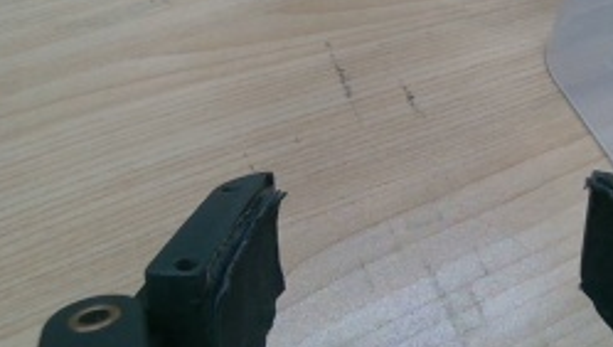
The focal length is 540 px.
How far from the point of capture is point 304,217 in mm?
181

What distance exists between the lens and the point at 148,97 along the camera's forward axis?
0.705ft

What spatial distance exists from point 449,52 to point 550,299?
0.336 feet

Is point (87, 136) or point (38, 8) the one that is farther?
point (38, 8)

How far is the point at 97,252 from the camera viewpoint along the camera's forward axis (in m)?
0.185

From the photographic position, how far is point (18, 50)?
23.6cm

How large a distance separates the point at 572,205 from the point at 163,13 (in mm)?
181

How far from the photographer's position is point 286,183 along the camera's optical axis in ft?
0.617

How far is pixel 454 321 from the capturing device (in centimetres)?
15.6

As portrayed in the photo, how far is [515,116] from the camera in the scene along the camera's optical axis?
0.188m

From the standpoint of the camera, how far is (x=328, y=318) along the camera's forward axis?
163 mm

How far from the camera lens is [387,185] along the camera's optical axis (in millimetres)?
182

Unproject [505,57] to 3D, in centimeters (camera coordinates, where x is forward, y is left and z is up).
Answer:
(20.1, -7.8, 4.5)

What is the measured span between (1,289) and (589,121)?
20.5 centimetres

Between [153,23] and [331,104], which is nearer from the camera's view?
[331,104]

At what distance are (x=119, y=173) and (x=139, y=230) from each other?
25 mm

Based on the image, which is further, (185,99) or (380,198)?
(185,99)

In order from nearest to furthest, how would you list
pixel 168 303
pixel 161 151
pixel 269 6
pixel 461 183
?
1. pixel 168 303
2. pixel 461 183
3. pixel 161 151
4. pixel 269 6

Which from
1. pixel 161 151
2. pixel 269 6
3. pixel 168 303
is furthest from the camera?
pixel 269 6

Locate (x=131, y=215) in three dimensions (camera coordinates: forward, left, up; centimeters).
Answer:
(19.1, 5.8, -1.4)

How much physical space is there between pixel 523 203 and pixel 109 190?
5.61 inches

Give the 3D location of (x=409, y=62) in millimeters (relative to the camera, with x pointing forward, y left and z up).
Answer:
(206, -41, 43)

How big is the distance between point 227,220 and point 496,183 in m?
0.118
